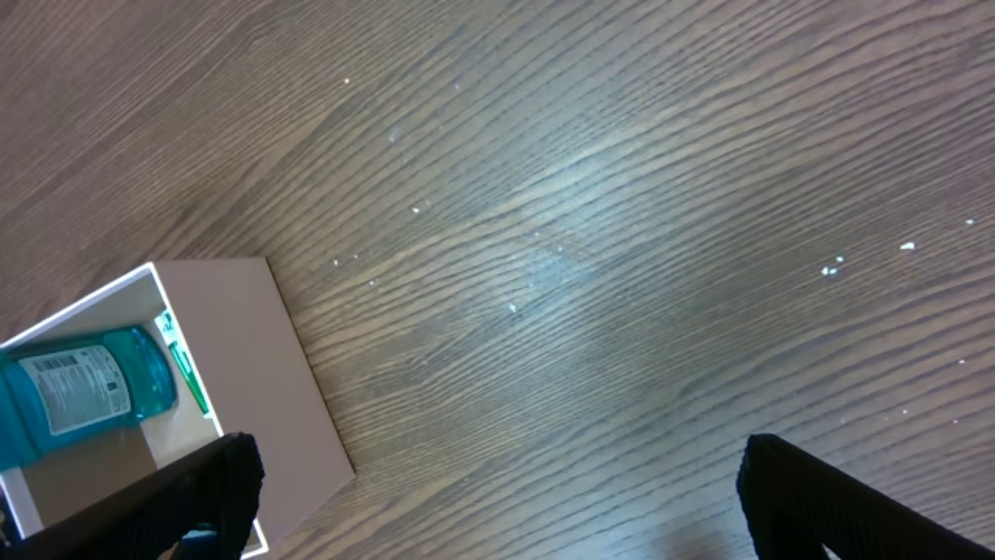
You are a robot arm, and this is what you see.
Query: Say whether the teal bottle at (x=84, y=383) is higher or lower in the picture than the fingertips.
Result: Higher.
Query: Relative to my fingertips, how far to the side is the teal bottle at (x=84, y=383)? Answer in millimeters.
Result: Left 296 mm.
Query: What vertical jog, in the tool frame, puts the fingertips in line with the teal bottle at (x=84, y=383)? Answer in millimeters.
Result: Down 148 mm.
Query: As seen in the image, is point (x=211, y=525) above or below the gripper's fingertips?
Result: Below.
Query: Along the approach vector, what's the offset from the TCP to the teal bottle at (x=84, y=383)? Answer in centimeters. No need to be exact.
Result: 22 cm.
